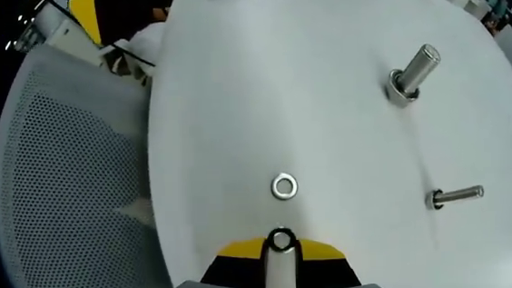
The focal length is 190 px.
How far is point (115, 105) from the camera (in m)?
0.139
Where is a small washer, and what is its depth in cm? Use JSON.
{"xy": [283, 177], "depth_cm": 14.0}
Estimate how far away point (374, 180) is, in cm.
13.6
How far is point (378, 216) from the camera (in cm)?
12.8
